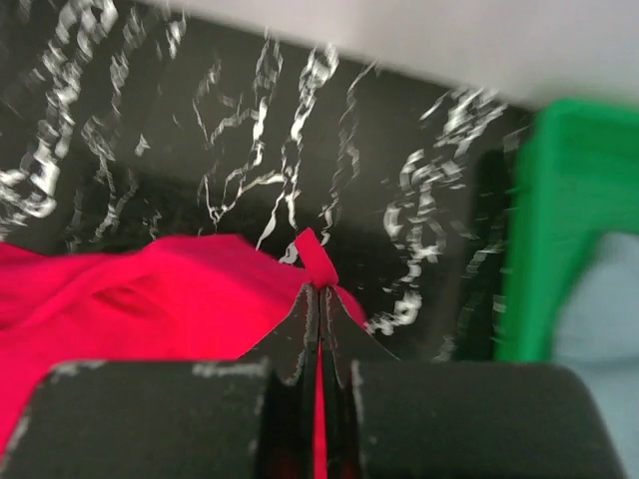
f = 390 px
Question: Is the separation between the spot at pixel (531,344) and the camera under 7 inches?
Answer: Nope.

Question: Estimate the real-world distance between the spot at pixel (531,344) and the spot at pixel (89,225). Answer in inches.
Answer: 14.0

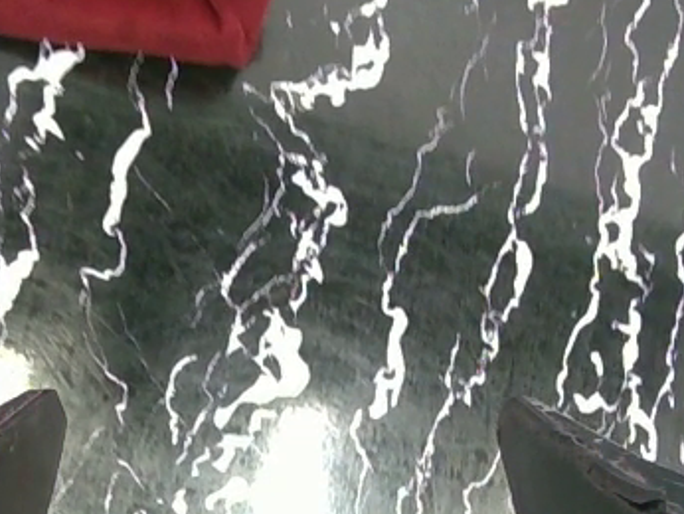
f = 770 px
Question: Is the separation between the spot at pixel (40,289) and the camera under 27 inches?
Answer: Yep.

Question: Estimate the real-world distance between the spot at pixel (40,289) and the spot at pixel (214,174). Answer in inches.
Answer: 3.7

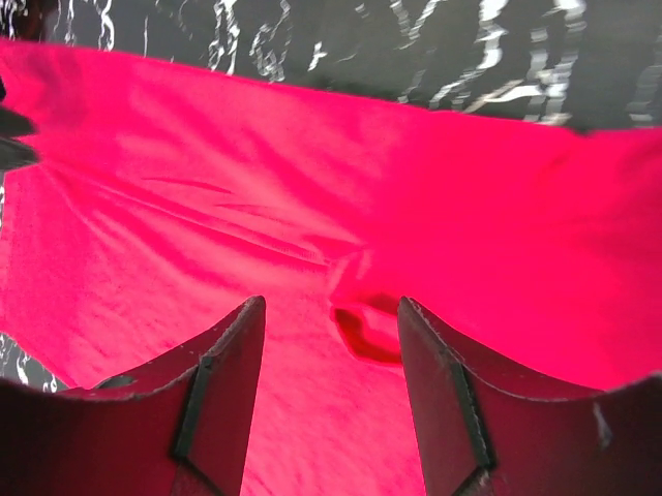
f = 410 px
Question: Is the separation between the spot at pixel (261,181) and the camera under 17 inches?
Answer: Yep.

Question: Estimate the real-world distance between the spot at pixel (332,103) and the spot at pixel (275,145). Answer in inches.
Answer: 1.9

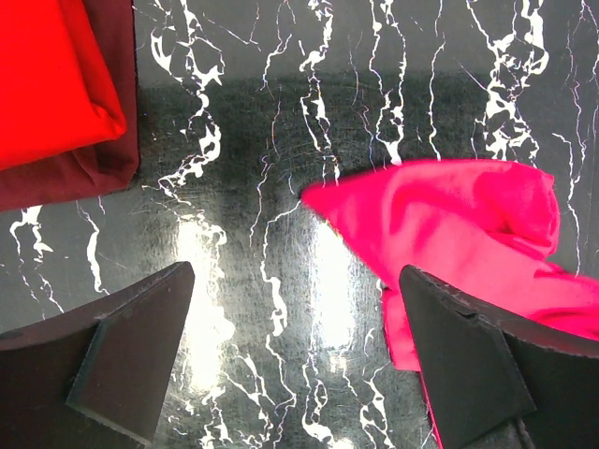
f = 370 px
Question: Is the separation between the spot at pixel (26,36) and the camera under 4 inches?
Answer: Nope.

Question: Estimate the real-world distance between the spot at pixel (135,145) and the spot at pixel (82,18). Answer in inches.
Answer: 3.3

